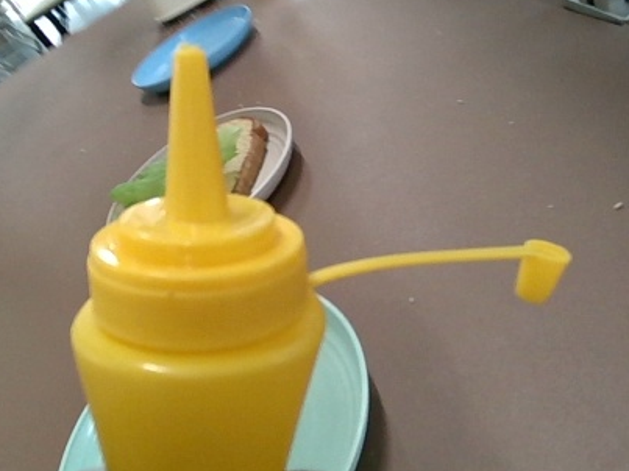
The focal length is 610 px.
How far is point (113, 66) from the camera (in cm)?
111.2
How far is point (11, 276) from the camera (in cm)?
65.7
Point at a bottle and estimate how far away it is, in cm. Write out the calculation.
Pixel: (200, 351)
Endpoints: (87, 301), (313, 363)
Span in the image = sqrt((313 - 87)^2 + (363 - 301)^2) = 234 px
Real span ≈ 3.8 cm
Depth = focal length * real span / span in the image = 610 * 3.8 / 234 = 9.9 cm
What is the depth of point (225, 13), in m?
0.919
